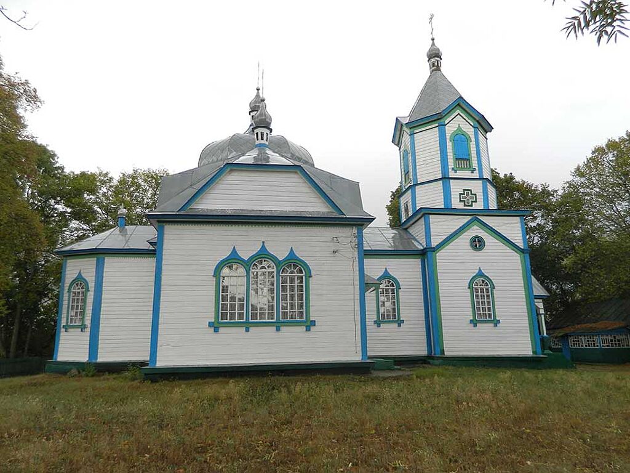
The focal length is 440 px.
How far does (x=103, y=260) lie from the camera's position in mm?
14211

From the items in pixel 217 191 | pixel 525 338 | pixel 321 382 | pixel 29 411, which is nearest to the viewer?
pixel 29 411

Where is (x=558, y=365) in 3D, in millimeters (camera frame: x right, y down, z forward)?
(8373, 4435, 15203)

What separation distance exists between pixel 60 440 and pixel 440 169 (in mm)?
14899

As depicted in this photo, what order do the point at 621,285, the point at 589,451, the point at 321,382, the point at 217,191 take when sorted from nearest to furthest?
the point at 589,451
the point at 321,382
the point at 217,191
the point at 621,285

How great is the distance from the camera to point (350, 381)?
34.3ft

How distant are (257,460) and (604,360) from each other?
72.7ft

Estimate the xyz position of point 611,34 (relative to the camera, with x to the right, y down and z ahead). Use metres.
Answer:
(2.00, -1.37, 2.99)

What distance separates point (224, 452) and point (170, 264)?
6.97 m

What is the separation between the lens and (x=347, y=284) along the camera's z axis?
483 inches

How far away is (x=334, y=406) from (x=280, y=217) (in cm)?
574

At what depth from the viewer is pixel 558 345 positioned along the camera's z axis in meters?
24.9

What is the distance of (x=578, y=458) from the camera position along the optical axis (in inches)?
202

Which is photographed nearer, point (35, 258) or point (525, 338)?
point (525, 338)

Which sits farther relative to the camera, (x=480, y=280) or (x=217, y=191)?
(x=480, y=280)

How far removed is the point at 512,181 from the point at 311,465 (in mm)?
27529

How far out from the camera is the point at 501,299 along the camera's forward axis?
51.0 ft

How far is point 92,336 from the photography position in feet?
44.5

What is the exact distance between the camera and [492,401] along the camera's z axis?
7.92 metres

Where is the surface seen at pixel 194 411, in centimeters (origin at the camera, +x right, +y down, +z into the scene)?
(-201, 293, 740)

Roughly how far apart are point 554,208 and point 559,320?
22.3 feet

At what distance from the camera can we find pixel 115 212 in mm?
26547

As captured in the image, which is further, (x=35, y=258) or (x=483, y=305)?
(x=35, y=258)
